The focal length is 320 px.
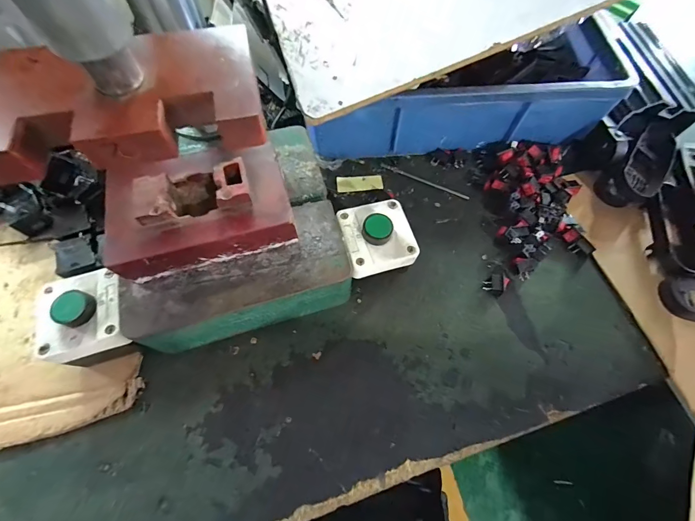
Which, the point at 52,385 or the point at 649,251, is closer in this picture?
the point at 52,385

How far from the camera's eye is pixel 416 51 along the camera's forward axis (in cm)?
27.4

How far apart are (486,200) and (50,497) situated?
1.663 feet

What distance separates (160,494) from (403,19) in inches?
17.54

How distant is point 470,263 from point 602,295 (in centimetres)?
14.1

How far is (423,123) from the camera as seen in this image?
0.37 metres

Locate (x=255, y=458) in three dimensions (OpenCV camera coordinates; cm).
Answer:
(-7.9, 17.2, 27.8)

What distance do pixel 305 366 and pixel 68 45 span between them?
0.27m

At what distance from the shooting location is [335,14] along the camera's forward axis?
0.913 ft

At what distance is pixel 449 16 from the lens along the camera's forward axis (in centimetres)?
27.2

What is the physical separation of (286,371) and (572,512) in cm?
100.0

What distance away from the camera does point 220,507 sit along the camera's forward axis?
0.26 m

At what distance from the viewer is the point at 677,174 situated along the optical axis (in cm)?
39.8

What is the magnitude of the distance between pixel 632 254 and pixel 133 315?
19.97 inches

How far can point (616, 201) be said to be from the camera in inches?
15.09

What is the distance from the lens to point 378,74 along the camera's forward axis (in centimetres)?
27.2

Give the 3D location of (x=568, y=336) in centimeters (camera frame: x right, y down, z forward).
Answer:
(22.7, 7.8, 32.4)

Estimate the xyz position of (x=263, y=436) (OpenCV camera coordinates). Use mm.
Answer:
(-74, 156, 286)

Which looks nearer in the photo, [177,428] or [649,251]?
[177,428]

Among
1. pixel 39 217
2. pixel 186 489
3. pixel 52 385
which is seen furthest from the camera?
pixel 39 217

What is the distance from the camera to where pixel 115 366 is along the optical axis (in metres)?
0.30

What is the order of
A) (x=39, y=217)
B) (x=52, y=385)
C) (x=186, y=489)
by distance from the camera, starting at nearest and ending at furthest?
1. (x=186, y=489)
2. (x=52, y=385)
3. (x=39, y=217)

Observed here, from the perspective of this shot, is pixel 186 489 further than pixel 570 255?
No
